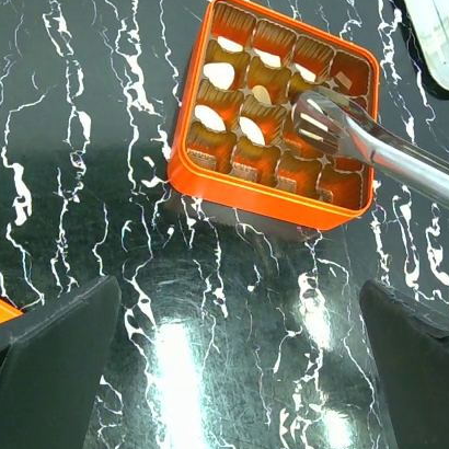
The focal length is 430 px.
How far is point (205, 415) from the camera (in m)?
0.36
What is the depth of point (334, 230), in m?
0.44
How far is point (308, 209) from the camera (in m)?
0.39
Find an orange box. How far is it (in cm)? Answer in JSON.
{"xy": [257, 57], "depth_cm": 40.5}
